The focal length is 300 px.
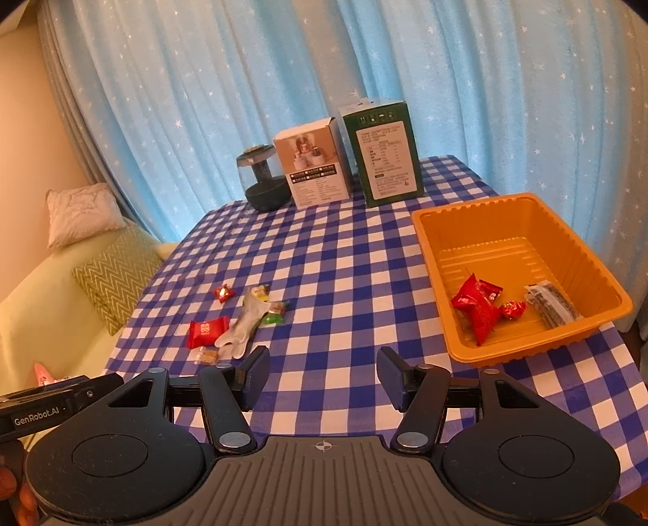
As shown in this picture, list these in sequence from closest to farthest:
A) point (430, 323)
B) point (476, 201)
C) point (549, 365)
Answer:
point (549, 365) → point (430, 323) → point (476, 201)

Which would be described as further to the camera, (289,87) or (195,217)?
(195,217)

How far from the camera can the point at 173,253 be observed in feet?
2.491

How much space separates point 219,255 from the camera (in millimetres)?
656

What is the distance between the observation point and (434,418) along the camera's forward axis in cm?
6.4

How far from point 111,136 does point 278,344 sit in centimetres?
146.9

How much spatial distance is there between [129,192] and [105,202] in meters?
0.151

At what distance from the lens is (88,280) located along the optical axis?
1.071 m

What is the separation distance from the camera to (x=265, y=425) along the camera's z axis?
0.304 meters

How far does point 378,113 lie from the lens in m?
0.502

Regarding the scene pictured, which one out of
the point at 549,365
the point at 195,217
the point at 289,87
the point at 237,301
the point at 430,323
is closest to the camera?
the point at 549,365

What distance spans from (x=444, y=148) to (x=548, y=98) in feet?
1.223

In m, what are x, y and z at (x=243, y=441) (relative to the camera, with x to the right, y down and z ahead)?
(-0.017, 0.034, 0.056)

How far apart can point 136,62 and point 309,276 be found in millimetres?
1196

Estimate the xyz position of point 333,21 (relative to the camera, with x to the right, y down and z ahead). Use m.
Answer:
(0.026, -0.683, 0.583)

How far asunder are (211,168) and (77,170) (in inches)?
39.76

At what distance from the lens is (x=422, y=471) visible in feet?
0.153

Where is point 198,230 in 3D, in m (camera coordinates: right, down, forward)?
(-0.371, -0.148, 0.844)

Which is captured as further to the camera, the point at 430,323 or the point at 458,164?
the point at 458,164

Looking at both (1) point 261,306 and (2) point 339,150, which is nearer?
(1) point 261,306

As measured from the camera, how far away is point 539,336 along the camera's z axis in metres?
0.214

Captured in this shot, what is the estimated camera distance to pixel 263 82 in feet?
2.656

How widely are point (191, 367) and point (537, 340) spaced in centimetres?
43.5
